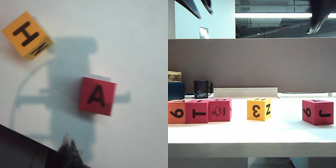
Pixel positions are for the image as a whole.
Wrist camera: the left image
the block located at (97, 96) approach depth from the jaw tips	5.5 inches
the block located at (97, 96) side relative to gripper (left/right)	right
